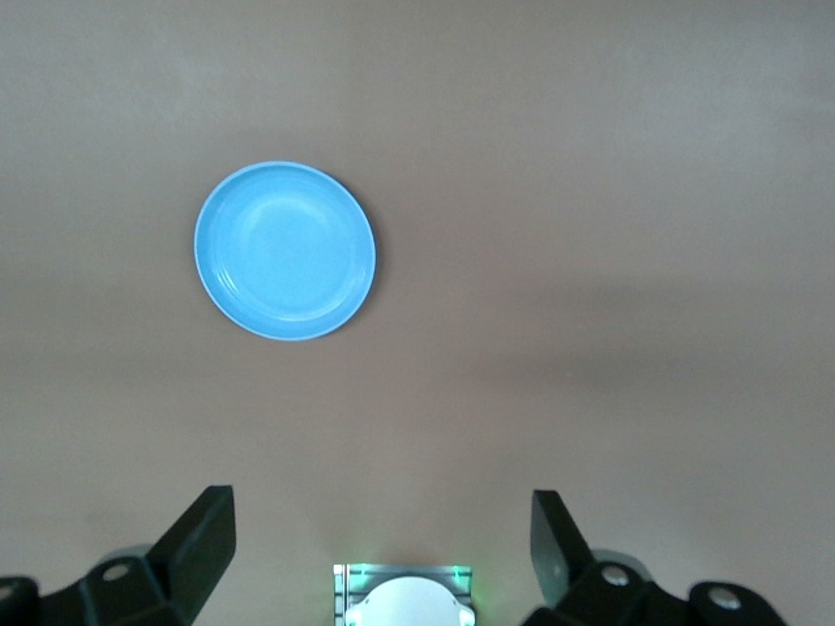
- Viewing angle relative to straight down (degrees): 17
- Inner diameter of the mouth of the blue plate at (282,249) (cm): 19
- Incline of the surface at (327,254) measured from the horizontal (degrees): 3
